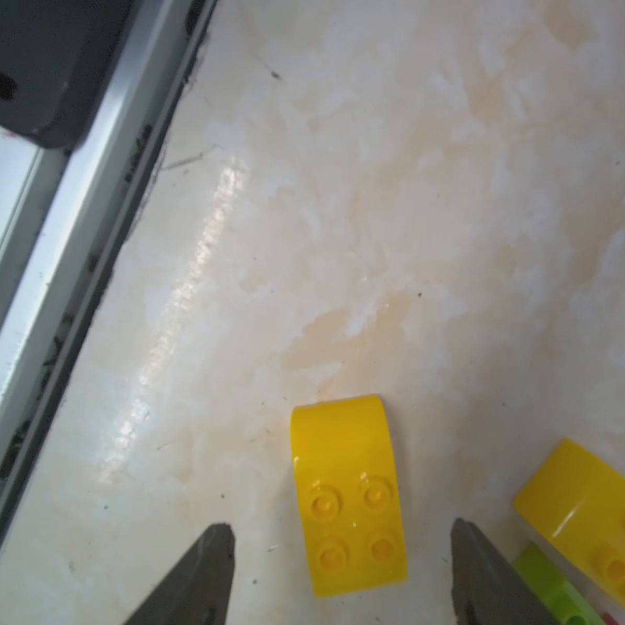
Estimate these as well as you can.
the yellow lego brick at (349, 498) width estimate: 3.0 cm.
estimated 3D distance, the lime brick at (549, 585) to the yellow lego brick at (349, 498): 7.8 cm.
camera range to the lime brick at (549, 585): 12.0 cm.
